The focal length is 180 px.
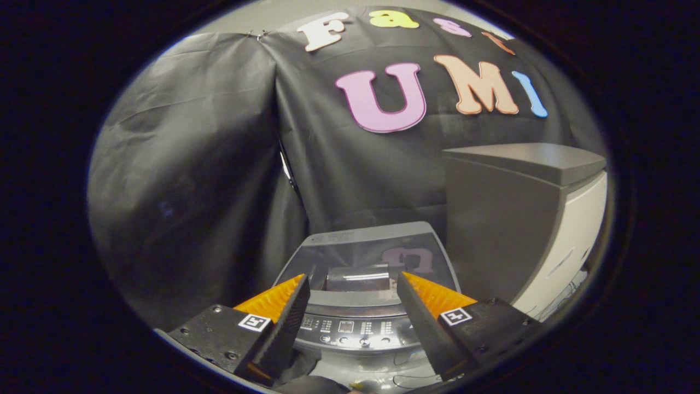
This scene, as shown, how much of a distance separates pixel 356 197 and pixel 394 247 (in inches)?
9.70

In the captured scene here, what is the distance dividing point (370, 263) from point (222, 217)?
38.8cm

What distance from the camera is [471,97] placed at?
382mm

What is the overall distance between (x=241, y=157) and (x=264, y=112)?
0.187 metres

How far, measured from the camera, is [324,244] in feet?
1.651

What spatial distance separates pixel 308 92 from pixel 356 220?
0.538 meters

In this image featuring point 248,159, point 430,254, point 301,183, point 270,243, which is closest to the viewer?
point 430,254

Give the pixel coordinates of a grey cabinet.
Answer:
(525, 219)

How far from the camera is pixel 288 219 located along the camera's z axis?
544 millimetres

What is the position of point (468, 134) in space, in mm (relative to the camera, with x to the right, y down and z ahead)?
(366, -257, 448)

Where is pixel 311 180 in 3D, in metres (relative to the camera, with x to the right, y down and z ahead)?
(-0.138, -0.090, 0.570)

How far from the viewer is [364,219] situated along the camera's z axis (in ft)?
1.999

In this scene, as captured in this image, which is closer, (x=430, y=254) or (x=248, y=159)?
(x=430, y=254)

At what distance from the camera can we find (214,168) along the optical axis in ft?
1.067

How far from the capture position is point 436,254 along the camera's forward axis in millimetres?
354

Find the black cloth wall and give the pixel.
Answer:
(219, 164)

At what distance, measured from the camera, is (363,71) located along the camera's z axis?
1.406ft

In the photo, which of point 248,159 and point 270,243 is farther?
point 270,243

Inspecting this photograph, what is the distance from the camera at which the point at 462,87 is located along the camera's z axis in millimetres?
374
